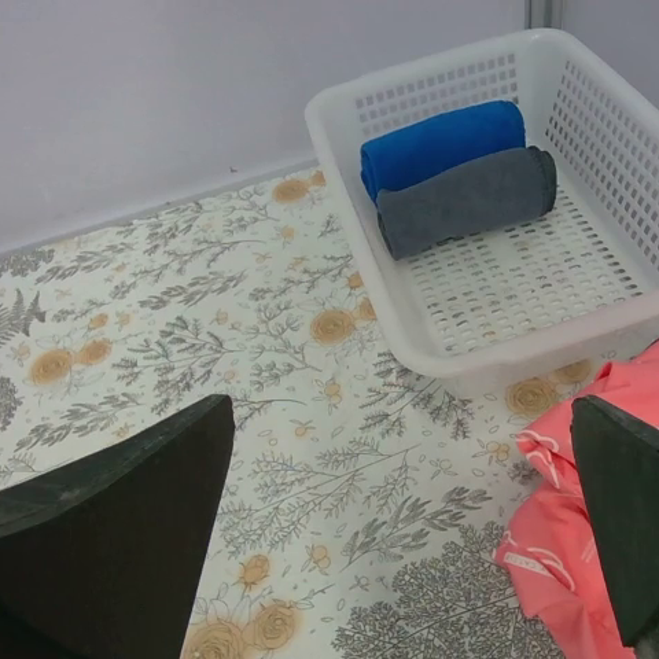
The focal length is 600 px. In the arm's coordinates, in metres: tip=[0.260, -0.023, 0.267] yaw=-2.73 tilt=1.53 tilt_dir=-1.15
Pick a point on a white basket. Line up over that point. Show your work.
White basket: pixel (521, 298)
Spot straight below the gripper: (464, 629)
Error right in the image ≈ 0.061 m
Error up in the image ≈ 0.257 m
Image right, in the arm's axes = (cos(yaw), sin(yaw)) = (cos(-2.73), sin(-2.73)) = (-0.916, -0.400)
Image up, in the arm's axes = (-sin(yaw), cos(yaw)) = (0.400, -0.916)
Move = error right × image right + error up × image up = 0.061 × (-0.916, -0.400) + 0.257 × (0.400, -0.916) = (0.047, -0.260) m
Goal = tip + move = (0.260, -0.023) + (0.047, -0.260) = (0.307, -0.283) m
Length of the move = √(0.047² + (-0.260)²) = 0.264 m
Lined up before moving (within 0.02 m)? 0.264 ≥ 0.02, so no
